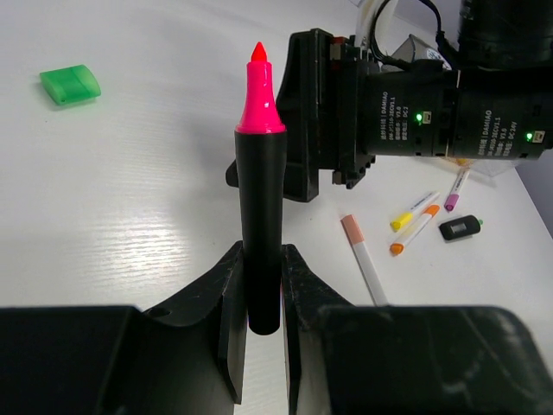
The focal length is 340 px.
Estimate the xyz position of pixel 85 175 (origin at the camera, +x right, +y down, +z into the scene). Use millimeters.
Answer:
(-135, -26, 234)

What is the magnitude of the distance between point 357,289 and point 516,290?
312 millimetres

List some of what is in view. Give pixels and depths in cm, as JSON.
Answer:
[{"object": "black highlighter", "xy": [263, 199], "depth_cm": 10.9}, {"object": "green cap", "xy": [70, 84], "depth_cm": 24.3}, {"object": "purple pen", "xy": [456, 188], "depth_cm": 49.7}, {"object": "yellow pen", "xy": [413, 210], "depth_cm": 41.2}, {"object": "pink-white pen", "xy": [365, 259], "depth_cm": 33.5}, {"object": "orange pen", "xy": [415, 233], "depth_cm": 39.4}]

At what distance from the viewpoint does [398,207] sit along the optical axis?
16.20 inches

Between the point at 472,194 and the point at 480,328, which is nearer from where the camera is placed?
the point at 480,328

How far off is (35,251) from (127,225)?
0.055 metres

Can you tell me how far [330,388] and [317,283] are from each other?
0.067 metres

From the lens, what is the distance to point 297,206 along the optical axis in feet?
1.071

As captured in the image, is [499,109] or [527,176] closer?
[499,109]

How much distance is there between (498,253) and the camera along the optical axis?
49.7cm

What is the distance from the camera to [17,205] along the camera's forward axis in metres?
0.206

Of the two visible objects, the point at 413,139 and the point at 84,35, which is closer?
the point at 413,139

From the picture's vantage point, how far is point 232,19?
1.288 feet

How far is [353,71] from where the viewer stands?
199 mm

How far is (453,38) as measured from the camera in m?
0.195

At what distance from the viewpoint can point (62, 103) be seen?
0.241 meters

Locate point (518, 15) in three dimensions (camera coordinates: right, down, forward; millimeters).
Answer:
(110, -90, 153)

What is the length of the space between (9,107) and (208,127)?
0.473 ft
